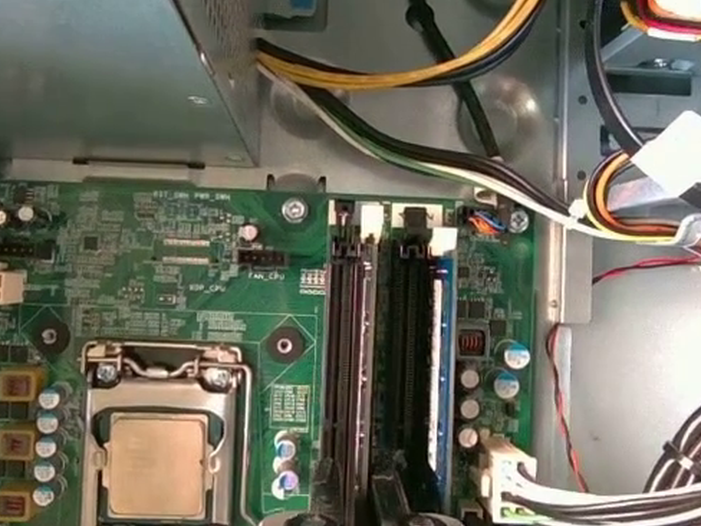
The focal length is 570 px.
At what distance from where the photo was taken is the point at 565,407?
20.2 cm

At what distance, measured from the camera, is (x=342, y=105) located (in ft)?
0.581

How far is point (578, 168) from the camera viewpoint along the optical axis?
0.197 m

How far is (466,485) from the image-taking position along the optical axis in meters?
0.178

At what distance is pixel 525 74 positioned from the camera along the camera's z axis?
203 millimetres

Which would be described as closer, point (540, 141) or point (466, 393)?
point (466, 393)

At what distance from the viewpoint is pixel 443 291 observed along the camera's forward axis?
0.165 m

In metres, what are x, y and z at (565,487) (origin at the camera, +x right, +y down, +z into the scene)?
(0.074, 0.078, 0.202)

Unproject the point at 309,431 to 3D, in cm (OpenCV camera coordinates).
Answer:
(-1.3, 5.4, 18.4)

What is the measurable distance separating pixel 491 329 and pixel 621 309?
0.180 ft

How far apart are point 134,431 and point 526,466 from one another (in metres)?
0.118

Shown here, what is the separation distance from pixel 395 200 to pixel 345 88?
41 mm

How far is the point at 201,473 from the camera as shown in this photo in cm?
17.6

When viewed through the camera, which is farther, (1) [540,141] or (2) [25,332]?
(1) [540,141]

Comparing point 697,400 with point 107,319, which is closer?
point 107,319

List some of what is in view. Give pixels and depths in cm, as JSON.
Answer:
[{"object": "green motherboard", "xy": [191, 273], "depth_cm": 18.2}]

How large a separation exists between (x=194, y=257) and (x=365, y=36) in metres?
0.097

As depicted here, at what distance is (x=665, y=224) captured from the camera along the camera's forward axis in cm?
16.9
